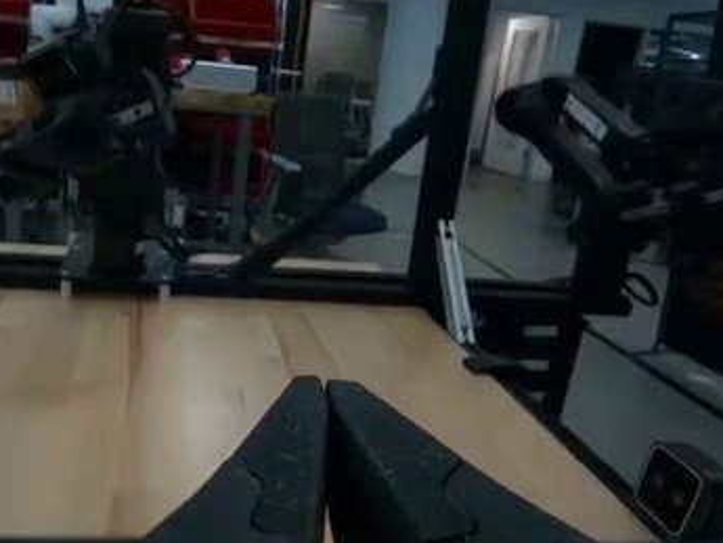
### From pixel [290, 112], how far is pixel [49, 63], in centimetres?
Roughly 300.0 centimetres in a straight line.

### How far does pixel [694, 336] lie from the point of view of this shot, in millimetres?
3333 millimetres.

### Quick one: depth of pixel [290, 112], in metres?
About 3.477 metres.

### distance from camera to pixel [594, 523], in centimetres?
Its depth is about 45.6 centimetres.

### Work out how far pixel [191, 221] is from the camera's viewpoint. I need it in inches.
Maybe 130.6 inches.

